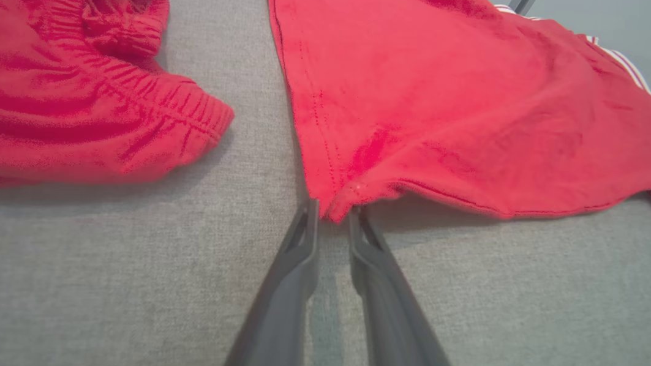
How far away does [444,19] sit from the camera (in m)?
0.273

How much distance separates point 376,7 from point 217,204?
23.3 cm

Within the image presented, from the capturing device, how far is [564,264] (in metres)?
0.160

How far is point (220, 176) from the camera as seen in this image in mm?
142

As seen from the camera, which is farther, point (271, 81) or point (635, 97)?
point (635, 97)

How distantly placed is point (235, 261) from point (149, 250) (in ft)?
0.108

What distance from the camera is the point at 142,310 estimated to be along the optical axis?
4.40 inches

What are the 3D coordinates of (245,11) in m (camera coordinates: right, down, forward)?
(-0.061, -0.131, 0.224)

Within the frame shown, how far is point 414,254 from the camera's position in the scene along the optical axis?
5.61 inches

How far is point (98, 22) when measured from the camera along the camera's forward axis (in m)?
0.137

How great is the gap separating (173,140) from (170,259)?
4.7cm

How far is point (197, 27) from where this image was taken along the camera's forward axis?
0.200 meters

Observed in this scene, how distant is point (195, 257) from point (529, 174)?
182 mm

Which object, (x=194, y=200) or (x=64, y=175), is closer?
(x=64, y=175)

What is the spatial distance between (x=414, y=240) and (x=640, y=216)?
0.581ft

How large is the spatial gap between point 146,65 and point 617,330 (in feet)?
0.943

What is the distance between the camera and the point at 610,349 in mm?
147

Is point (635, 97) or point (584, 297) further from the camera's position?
point (635, 97)

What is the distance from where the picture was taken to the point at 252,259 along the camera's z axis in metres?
0.127

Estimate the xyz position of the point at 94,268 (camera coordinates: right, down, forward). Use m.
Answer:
(-0.086, 0.032, 0.114)

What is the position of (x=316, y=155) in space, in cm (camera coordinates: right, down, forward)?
(-0.5, -1.4, 14.9)

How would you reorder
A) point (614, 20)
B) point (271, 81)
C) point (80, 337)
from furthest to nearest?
point (614, 20) > point (271, 81) > point (80, 337)

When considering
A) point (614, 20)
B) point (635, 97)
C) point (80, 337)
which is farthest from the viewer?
point (614, 20)
